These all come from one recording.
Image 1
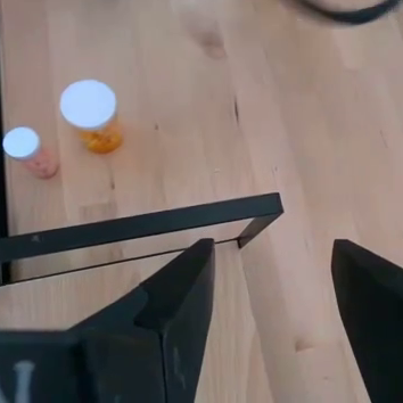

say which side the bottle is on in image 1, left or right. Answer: left
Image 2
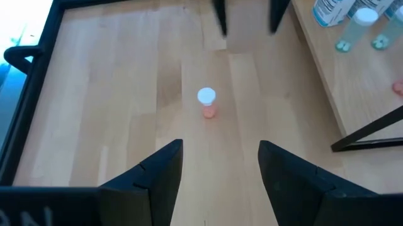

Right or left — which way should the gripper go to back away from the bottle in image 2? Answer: left
